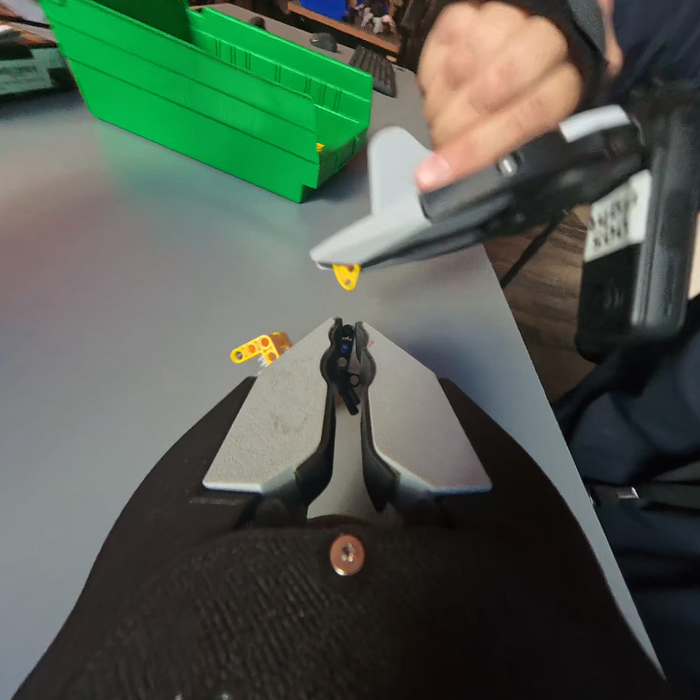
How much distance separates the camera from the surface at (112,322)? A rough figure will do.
Approximately 8 inches
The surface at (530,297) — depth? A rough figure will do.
Approximately 73 inches
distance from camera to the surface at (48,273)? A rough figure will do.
Approximately 8 inches
